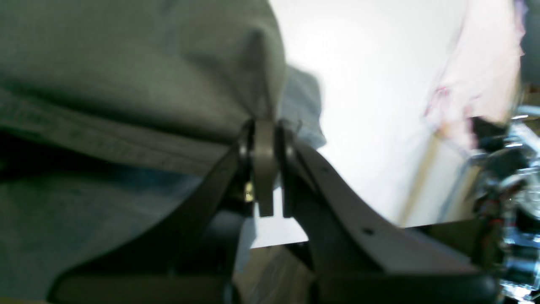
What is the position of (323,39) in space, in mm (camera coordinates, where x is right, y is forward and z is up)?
(48, 211, 103)

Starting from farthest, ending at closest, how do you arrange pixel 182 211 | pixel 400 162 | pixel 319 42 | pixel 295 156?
pixel 400 162 → pixel 319 42 → pixel 295 156 → pixel 182 211

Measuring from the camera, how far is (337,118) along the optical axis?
0.26 meters

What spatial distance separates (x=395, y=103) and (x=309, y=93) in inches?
7.69

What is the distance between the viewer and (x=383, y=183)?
40.7 cm

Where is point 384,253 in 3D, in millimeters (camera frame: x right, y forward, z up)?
(25, 51, -22)

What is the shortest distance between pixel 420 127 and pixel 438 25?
17.1cm

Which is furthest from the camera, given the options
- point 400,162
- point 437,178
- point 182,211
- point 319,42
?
point 437,178

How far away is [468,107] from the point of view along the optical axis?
584 mm

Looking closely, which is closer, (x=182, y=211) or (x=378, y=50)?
(x=182, y=211)

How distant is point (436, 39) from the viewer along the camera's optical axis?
0.36 m

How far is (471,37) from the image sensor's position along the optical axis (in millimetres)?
446

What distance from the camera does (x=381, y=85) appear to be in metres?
0.30

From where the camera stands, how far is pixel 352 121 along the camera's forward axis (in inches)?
11.18

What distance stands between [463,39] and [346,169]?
360 mm

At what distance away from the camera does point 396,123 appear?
0.37 m

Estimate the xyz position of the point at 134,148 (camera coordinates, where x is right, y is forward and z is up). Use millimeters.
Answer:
(-78, 132, 2)

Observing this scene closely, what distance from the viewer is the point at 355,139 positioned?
302 millimetres

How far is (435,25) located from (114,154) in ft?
1.44

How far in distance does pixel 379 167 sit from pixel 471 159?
67.4cm

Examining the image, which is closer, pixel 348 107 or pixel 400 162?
pixel 348 107

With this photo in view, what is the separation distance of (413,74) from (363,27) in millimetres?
158
